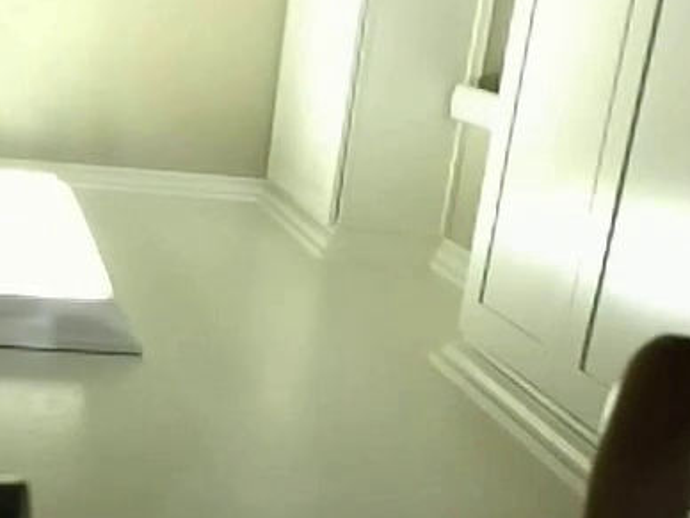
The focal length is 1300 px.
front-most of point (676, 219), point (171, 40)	Point (676, 219).
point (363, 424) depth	2.1 meters.
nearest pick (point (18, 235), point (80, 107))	Point (18, 235).
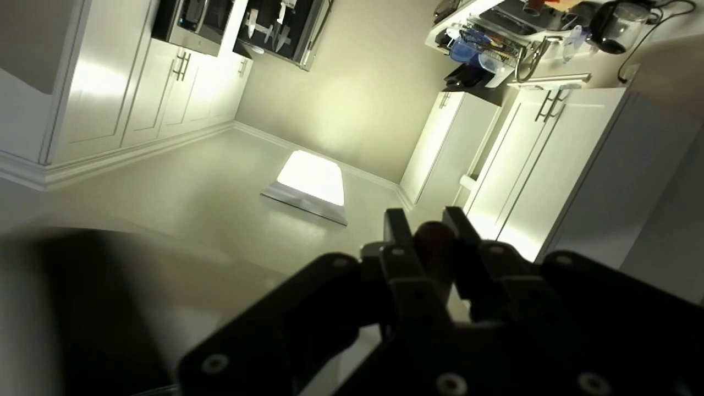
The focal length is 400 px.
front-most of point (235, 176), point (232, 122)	Point (235, 176).
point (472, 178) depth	3.2 meters.
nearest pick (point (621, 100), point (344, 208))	Point (621, 100).
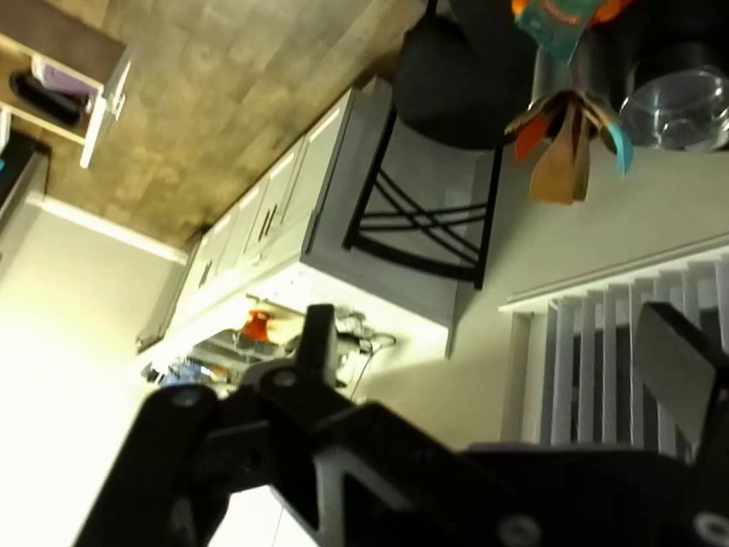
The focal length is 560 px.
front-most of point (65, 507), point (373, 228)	Point (373, 228).
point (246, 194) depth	3.2 meters.
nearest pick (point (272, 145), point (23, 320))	Point (272, 145).
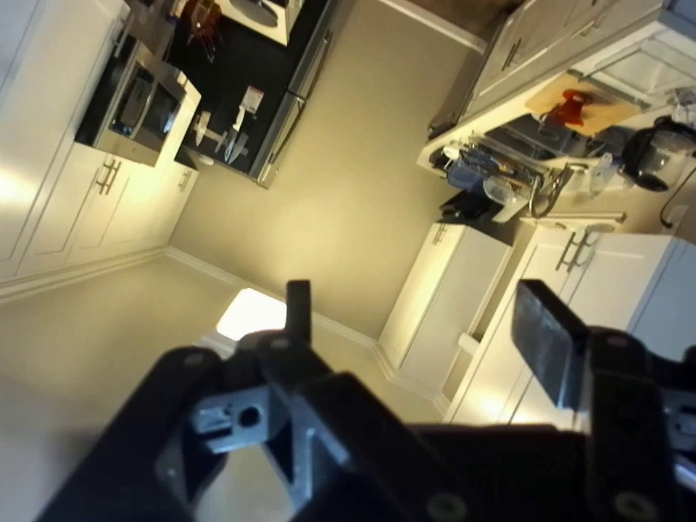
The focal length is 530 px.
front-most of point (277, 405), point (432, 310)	Point (277, 405).
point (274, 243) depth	4.0 meters.
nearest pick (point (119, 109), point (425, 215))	Point (119, 109).
